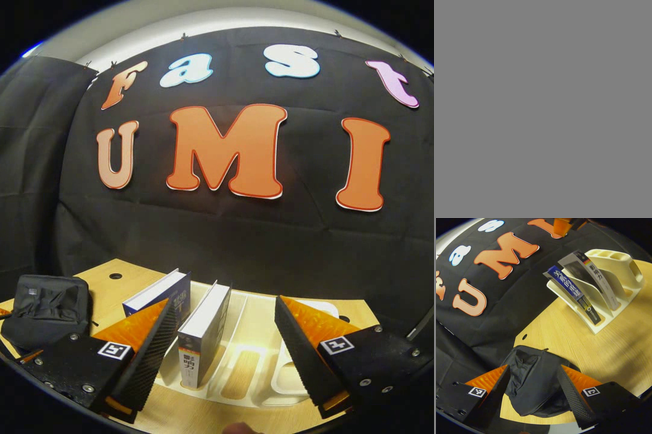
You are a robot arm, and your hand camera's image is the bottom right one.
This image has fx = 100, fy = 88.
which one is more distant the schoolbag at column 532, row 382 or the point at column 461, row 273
The point at column 461, row 273.
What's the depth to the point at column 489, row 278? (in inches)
~19.9 inches.
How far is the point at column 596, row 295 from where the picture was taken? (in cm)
~26.9 centimetres.
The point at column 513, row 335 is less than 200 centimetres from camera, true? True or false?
True.
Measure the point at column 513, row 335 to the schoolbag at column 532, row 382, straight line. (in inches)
~25.0 inches.
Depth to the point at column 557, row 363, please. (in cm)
~29.4 centimetres.
